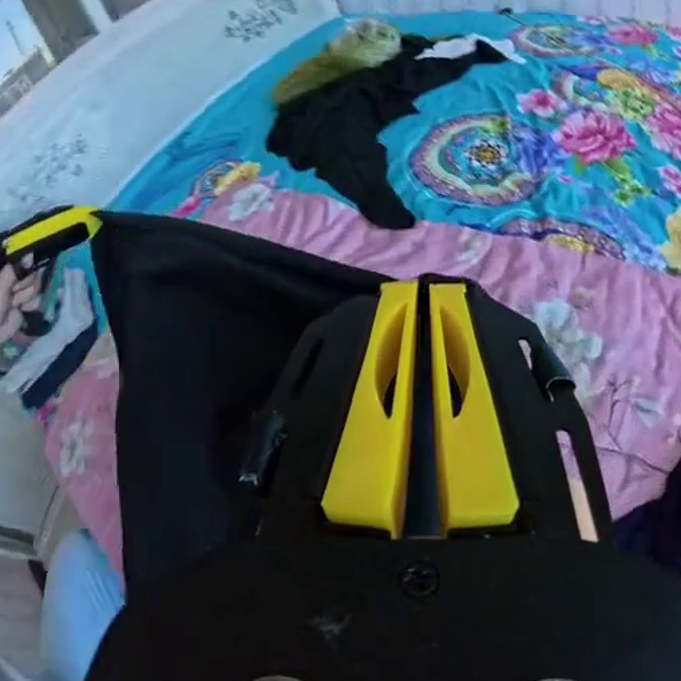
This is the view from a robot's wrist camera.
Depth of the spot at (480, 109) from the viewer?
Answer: ~881 millimeters.
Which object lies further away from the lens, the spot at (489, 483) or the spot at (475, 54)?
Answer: The spot at (475, 54).
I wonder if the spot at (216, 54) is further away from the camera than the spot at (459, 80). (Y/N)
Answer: Y.
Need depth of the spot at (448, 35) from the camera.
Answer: ~1184 millimeters.
